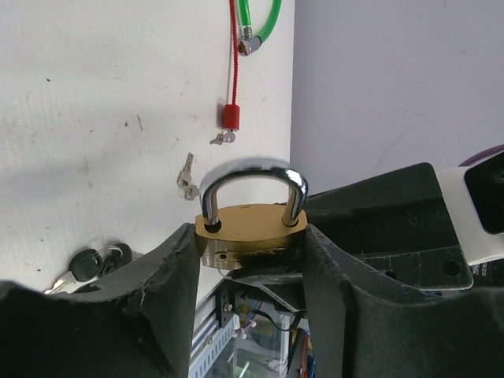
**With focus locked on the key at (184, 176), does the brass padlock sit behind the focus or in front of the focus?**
in front of the focus

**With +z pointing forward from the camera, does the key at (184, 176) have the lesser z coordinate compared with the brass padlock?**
no

